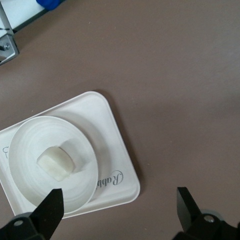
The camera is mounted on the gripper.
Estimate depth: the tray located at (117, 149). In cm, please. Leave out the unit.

36.1

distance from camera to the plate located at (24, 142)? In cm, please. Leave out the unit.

39.3

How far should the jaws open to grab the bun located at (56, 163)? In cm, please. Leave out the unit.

6.3

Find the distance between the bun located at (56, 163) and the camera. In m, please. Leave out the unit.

0.346

